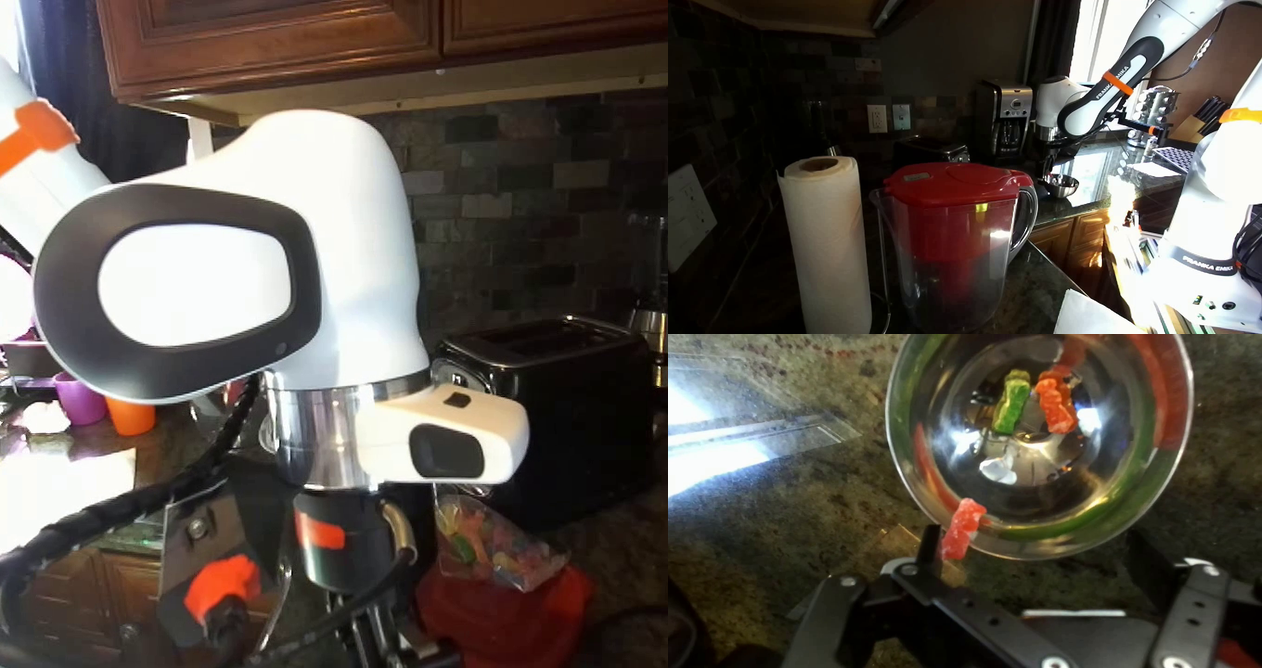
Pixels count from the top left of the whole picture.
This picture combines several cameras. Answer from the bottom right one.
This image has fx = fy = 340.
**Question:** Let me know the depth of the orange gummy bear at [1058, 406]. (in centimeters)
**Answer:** about 17.9cm

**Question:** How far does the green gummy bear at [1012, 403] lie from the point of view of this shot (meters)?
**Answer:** about 0.183m

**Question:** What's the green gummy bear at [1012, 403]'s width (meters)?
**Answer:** about 0.013m

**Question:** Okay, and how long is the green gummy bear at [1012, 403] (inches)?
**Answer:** about 1.2in

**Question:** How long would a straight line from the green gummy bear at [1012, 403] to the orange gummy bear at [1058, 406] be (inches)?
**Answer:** about 0.9in

